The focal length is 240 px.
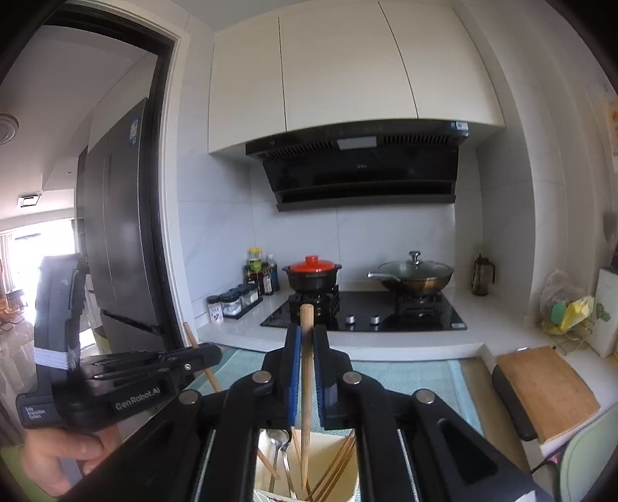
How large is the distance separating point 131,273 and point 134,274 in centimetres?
3.1

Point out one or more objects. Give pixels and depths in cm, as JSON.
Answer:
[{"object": "metal spoon", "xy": [279, 444], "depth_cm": 29.9}]

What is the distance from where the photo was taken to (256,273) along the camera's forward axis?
123.2cm

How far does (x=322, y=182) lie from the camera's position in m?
1.047

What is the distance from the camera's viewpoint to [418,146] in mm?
824

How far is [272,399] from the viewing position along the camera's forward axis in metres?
0.075

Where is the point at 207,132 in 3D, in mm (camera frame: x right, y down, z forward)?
(-451, -626, 903)

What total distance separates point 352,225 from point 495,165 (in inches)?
31.50

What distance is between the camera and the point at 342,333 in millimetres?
777

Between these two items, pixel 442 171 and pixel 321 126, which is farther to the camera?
pixel 442 171

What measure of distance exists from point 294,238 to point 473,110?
1.095 metres

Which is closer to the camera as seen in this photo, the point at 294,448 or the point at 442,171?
the point at 294,448

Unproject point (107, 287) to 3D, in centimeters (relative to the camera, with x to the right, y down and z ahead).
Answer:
(-115.5, 12.0, 102.2)

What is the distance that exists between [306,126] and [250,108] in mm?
283

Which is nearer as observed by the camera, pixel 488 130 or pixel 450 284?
pixel 488 130

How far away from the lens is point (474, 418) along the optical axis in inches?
14.06

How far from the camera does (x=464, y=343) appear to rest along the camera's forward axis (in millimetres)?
583

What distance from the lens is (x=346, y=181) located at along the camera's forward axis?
3.338ft
